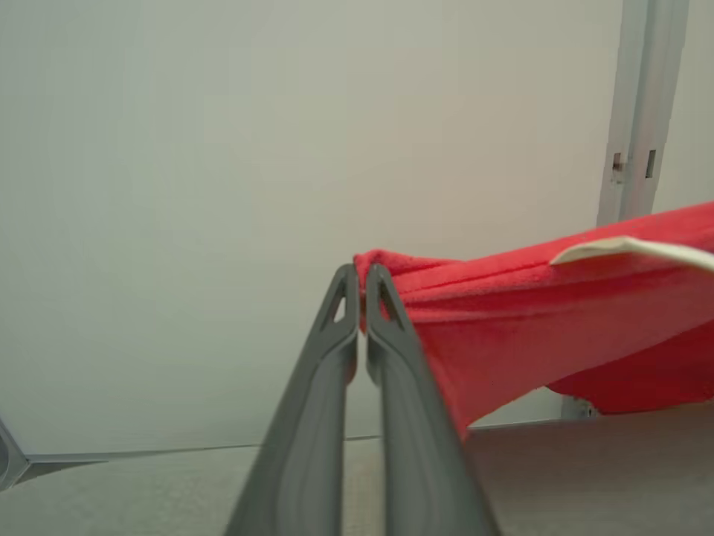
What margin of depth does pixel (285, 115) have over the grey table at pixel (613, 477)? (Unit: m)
That's about 0.175 m.
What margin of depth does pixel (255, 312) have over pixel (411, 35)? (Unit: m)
That's about 0.138 m.
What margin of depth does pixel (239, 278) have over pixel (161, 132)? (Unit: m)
That's about 0.078 m.
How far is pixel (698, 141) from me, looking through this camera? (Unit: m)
Approximately 0.420 m.
